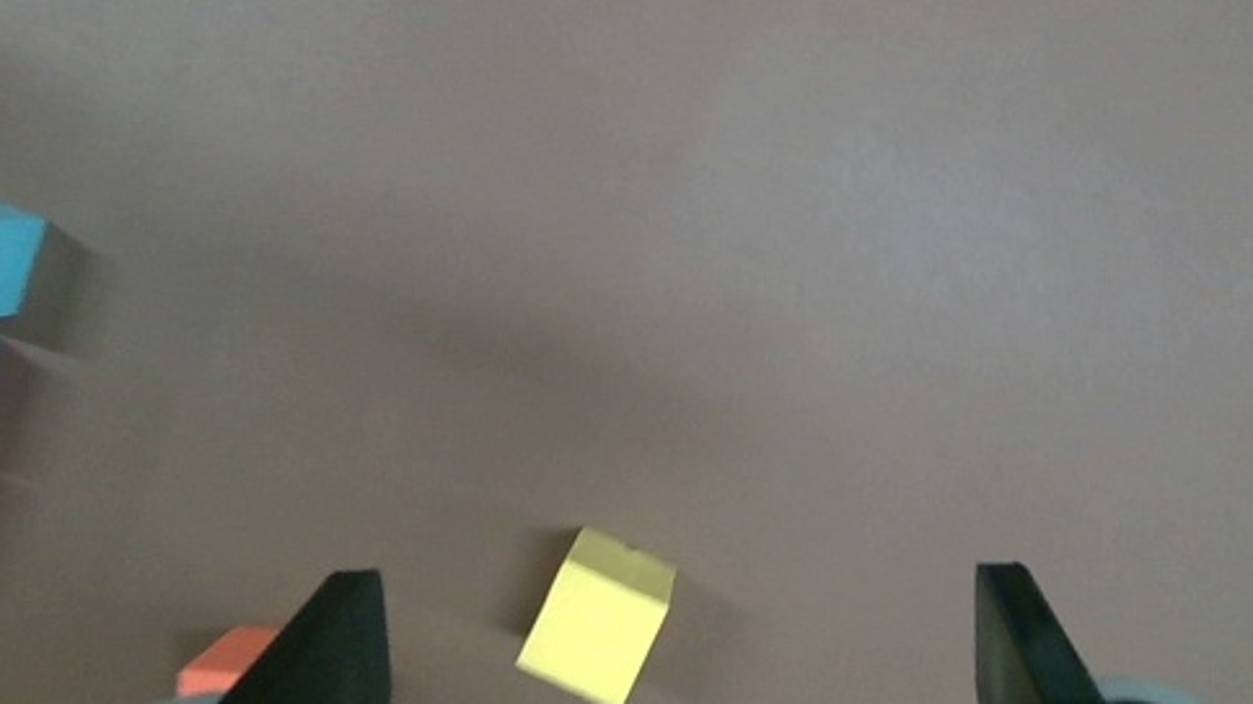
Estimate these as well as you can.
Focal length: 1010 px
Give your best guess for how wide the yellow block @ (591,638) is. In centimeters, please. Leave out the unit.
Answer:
5.7
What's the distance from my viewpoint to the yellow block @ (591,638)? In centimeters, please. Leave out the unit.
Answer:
50.9
